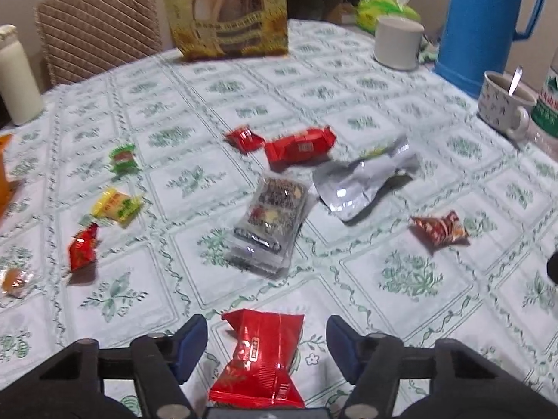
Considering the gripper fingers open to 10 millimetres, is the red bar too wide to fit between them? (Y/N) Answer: Y
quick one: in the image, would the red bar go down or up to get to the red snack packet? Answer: Down
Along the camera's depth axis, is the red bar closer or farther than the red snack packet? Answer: Farther
